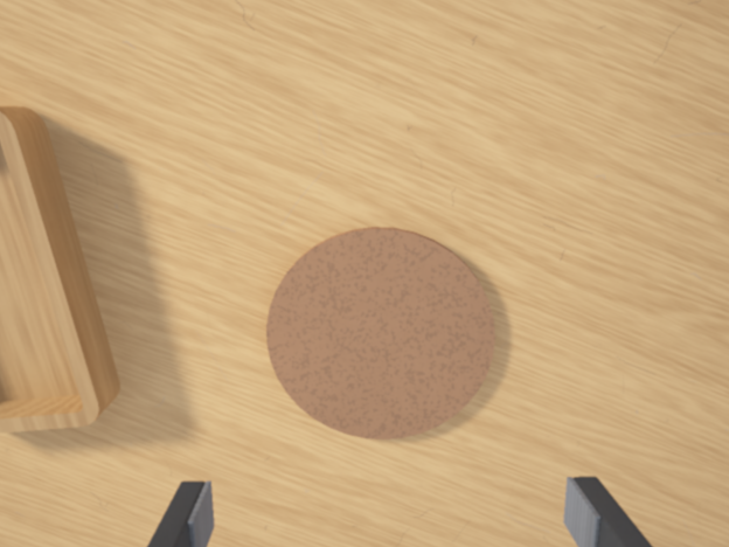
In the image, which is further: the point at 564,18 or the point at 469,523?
the point at 469,523

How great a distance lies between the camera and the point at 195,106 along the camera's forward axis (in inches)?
8.12

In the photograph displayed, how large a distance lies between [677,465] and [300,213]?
0.640ft

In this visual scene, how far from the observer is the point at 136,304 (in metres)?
0.231

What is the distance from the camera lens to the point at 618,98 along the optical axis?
0.653 feet

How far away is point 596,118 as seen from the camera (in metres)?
0.201

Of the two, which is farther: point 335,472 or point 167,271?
point 335,472

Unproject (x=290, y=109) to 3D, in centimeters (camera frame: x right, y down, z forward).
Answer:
(-2.8, -6.1, 20.5)

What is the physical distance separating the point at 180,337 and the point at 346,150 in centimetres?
10.7

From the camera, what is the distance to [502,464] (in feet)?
0.804

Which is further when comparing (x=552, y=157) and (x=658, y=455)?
(x=658, y=455)

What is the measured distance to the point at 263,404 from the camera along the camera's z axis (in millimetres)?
242

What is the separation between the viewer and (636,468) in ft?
0.795

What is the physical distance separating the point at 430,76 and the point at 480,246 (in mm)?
66

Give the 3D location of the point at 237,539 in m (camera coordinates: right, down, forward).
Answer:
(-0.062, 0.131, 0.265)

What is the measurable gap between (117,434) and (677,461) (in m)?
0.251

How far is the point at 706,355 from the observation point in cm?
22.6
